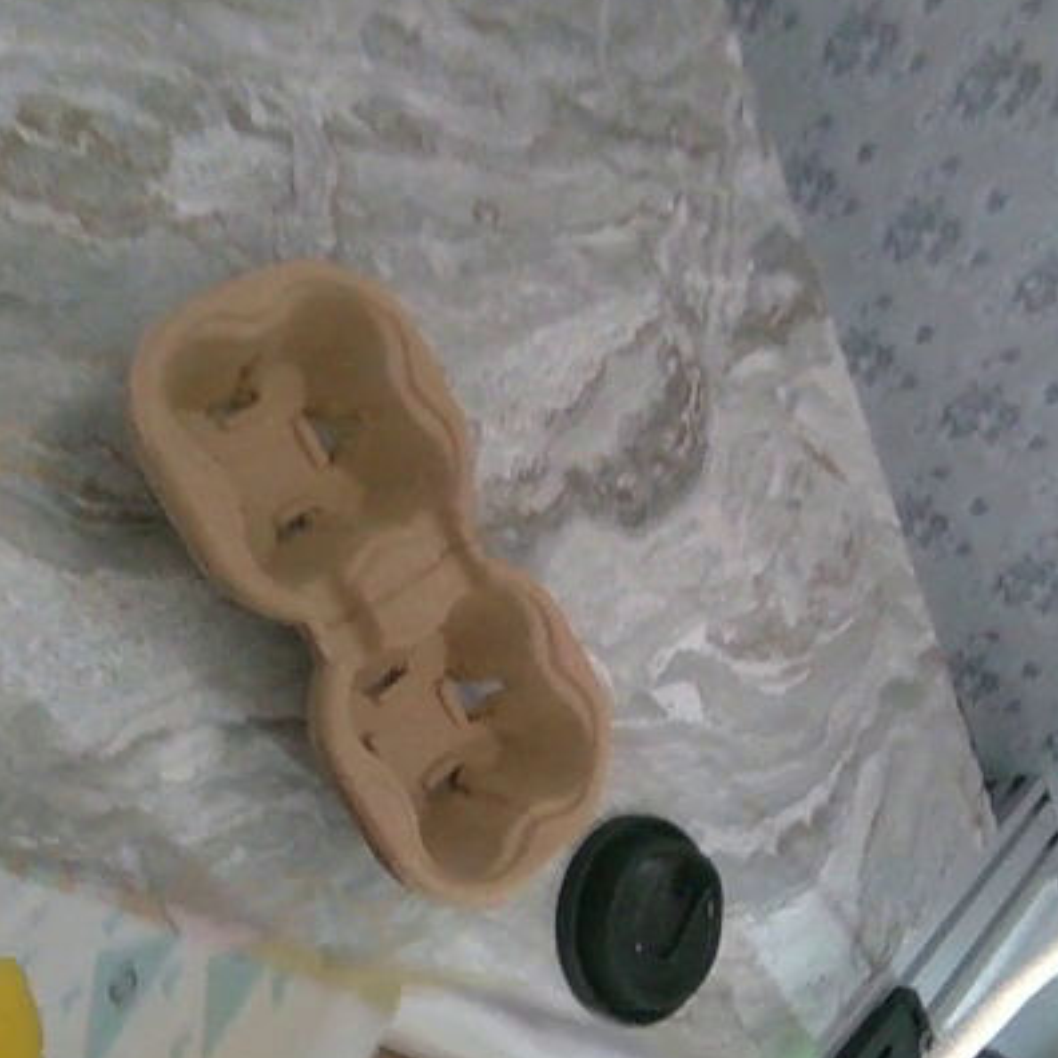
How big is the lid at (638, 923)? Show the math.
True size ≈ 8.4 cm
Edge pixels: (619, 1018), (659, 819)
Size in pixels = √((659 − 619)² + (1018 − 819)²) = 203 px
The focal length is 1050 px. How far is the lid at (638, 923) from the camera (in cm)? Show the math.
Depth = focal length × true size ÷ size in pixels = 1050 × 8.4 ÷ 203 = 43.4 cm
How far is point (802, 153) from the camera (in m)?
0.67
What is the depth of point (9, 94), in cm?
33.0
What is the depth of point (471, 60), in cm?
45.6
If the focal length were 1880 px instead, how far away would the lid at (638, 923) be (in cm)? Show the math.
Depth = focal length × true size ÷ size in pixels = 1880 × 8.4 ÷ 203 = 77.8 cm
